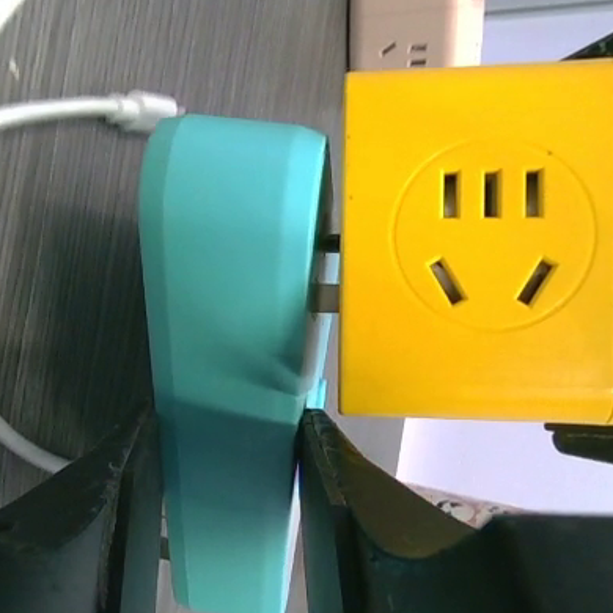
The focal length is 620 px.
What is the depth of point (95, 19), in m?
0.151
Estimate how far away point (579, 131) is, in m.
0.092
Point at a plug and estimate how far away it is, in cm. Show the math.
Position in the image: (409, 22)
Endpoints: (349, 23), (483, 18)
Size in the image = sqrt((483 - 349)^2 + (23 - 18)^2) = 134 px
Real size ≈ 6.3 cm
Depth = focal length * real size / size in the image = 620 * 6.3 / 134 = 29.1 cm
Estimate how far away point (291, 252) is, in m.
0.104
